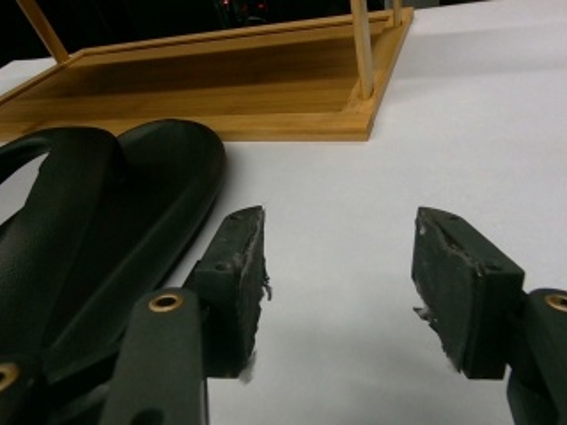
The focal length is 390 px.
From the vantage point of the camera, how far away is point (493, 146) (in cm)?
20.1

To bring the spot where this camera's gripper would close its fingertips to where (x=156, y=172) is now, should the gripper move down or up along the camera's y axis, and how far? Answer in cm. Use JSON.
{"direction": "up", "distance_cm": 2.9}

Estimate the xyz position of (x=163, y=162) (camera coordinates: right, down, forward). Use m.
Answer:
(-0.071, -0.030, 0.234)

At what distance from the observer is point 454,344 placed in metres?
0.076

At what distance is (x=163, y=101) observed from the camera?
1.154 feet

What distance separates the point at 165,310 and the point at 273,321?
0.305 feet

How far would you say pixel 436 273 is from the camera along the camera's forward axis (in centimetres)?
8.5

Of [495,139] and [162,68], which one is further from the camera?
[162,68]

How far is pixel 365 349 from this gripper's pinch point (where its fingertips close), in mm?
51

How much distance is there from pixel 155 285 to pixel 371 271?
96 millimetres

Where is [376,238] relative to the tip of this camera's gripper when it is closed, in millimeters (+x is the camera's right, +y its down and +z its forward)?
(27, 5, 62)

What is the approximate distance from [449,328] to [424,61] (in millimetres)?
273

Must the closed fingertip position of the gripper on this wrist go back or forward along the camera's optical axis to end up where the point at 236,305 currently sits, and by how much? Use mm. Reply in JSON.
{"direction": "back", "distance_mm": 39}

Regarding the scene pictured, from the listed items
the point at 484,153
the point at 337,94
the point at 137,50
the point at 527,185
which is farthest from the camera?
the point at 137,50

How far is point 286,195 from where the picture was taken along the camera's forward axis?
0.701 ft

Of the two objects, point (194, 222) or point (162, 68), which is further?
point (162, 68)

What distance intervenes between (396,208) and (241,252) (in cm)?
12.3

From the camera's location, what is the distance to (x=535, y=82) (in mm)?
237

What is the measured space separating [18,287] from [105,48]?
0.504 m

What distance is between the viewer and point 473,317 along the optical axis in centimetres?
7.0

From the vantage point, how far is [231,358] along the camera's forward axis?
0.075m

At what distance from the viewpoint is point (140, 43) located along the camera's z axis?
52.0cm

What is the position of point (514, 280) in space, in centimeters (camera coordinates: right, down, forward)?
(4.1, 1.2, 6.6)

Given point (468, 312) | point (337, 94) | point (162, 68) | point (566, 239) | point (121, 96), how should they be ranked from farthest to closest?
point (162, 68)
point (121, 96)
point (337, 94)
point (566, 239)
point (468, 312)

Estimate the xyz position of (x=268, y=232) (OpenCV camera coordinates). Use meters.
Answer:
(-0.007, 0.010, 0.194)

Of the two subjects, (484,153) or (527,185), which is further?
(484,153)

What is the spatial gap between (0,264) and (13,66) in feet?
2.069
